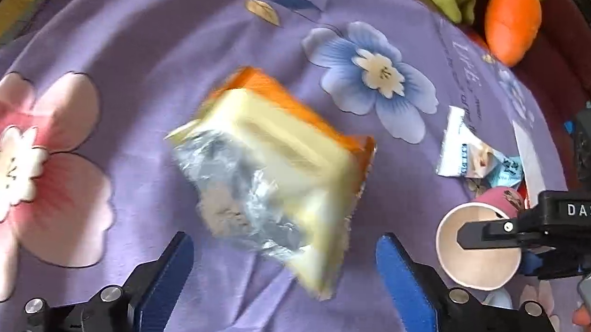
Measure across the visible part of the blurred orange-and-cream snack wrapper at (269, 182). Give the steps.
True span ≈ 8.1 cm
Opposite edges: (234, 240), (313, 111)
Apparent span = sqrt((313 - 234)^2 + (240 - 111)^2) = 151 px
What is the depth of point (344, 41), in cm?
28.8
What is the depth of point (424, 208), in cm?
21.9
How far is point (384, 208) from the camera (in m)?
0.20
